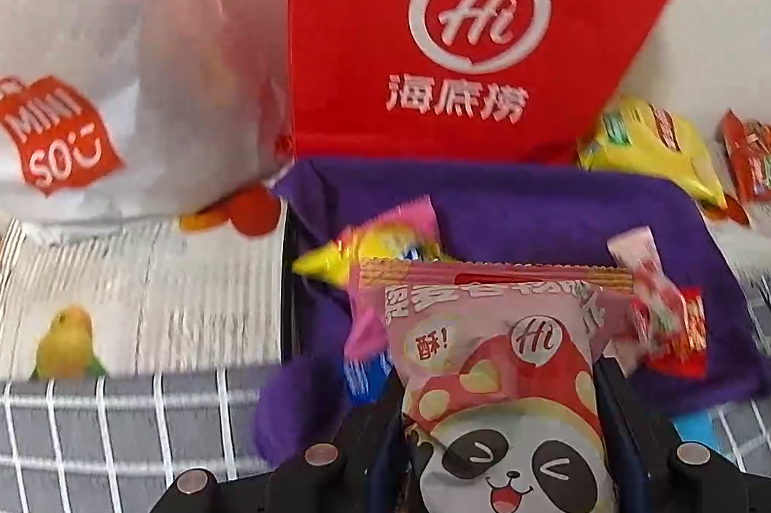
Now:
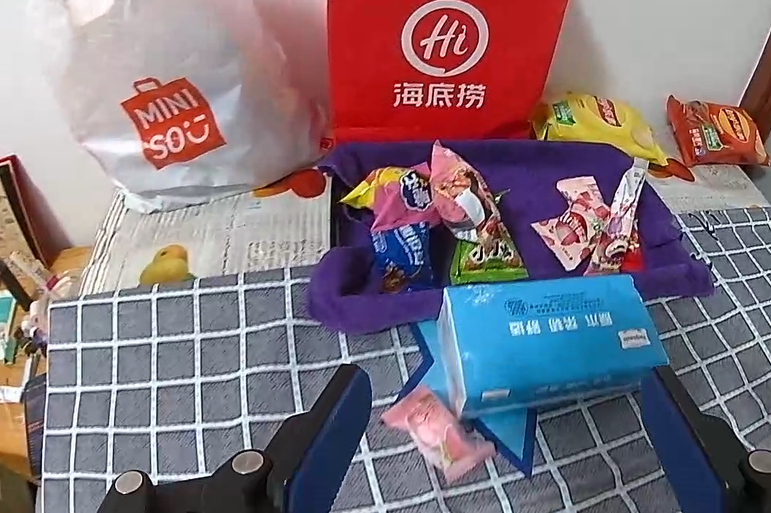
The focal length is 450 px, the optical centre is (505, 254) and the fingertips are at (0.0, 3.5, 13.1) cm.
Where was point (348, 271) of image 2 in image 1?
[310, 405]
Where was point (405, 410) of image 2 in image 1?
out of view
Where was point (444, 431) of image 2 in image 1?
out of view
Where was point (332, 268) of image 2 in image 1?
[286, 398]
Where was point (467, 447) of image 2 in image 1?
out of view
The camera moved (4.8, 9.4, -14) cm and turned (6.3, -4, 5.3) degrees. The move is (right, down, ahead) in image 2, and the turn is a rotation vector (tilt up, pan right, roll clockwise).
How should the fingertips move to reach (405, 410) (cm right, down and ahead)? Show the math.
Same point in image 1: out of view, so can't triangulate
Depth ~ 28.0 cm
Right of the camera ~ -6.6 cm
Down from the camera ~ 10.3 cm
From the fingertips = (right, down, depth) - fingertips = (-6.6, 10.3, 28.0) - (0.0, 3.5, 13.1) = (-6.6, 6.8, 14.9) cm
Would closing now pinch that exact spot? no
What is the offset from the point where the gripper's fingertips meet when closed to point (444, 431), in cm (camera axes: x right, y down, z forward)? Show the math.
Same point in image 1: out of view, so can't triangulate
Depth ~ 27.0 cm
Right of the camera ~ -3.8 cm
Down from the camera ~ 11.3 cm
From the fingertips = (right, down, depth) - fingertips = (-3.8, 11.3, 27.0) - (0.0, 3.5, 13.1) = (-3.8, 7.8, 13.9) cm
Would closing now pinch that exact spot? no
